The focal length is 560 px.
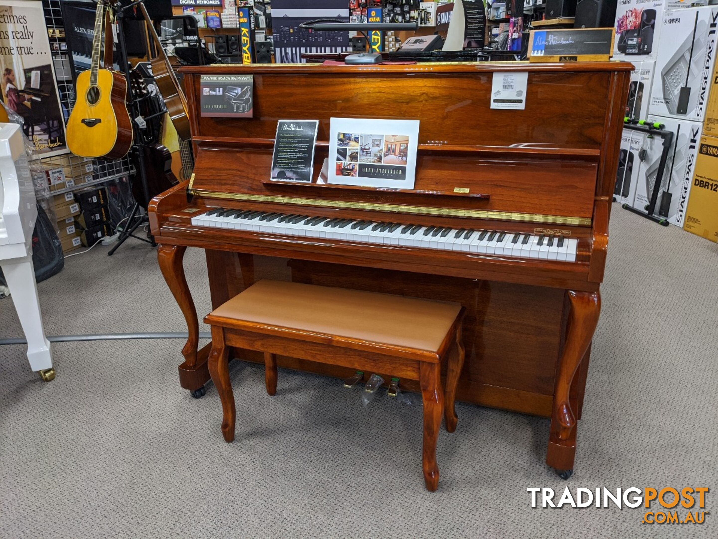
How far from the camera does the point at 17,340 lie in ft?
8.84

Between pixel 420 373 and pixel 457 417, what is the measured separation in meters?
0.58

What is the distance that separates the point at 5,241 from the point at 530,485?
6.55 feet

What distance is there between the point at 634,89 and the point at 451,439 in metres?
4.16

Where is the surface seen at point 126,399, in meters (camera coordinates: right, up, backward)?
(-0.93, -0.52, -2.23)

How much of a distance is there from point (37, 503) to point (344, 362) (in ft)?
3.42

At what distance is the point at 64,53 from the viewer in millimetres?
3723

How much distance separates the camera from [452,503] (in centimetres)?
167

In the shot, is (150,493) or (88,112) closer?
(150,493)

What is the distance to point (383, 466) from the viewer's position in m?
1.83

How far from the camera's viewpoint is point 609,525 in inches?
62.6

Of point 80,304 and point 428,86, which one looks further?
point 80,304

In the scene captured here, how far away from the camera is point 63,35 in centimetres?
370

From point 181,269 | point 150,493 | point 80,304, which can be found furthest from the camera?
point 80,304

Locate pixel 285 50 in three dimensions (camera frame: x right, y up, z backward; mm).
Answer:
(-363, 1088, -2771)

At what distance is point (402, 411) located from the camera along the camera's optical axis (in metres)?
2.11

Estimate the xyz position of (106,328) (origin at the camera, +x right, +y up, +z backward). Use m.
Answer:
(-1.28, -0.30, -2.84)

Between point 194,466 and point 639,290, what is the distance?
257 centimetres

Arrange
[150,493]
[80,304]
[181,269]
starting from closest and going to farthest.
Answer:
[150,493] → [181,269] → [80,304]

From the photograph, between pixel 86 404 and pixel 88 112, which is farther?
pixel 88 112

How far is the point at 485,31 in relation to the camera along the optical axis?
231 inches

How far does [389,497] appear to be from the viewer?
1696mm

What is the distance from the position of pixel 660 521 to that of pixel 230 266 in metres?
1.72
